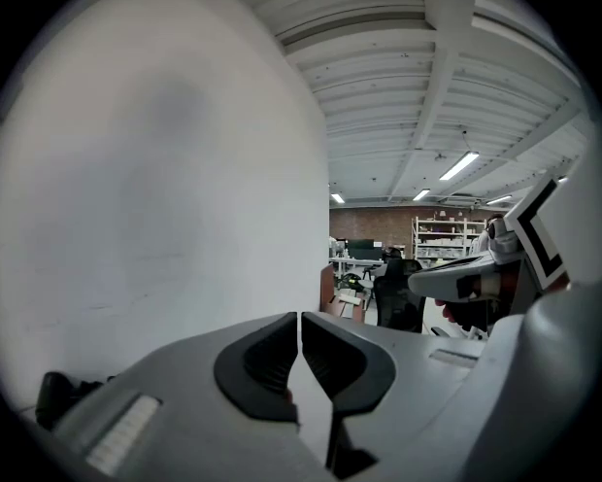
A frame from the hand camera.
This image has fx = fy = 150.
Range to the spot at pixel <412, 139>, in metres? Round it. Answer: Around 1.74 metres.
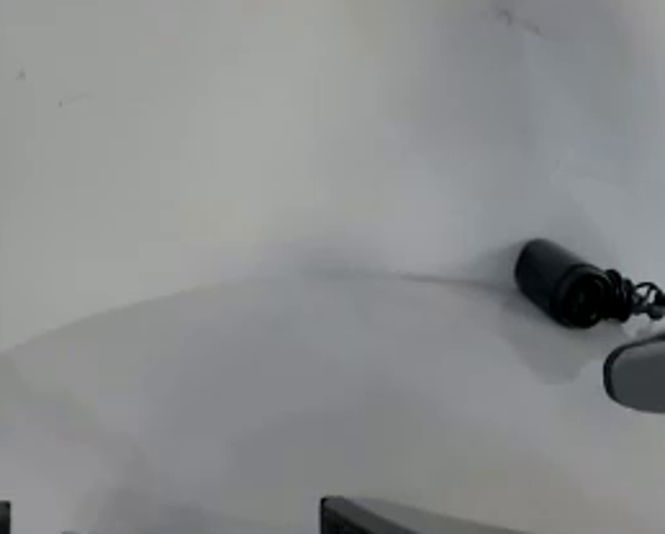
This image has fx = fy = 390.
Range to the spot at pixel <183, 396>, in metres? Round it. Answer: Around 0.20 metres.
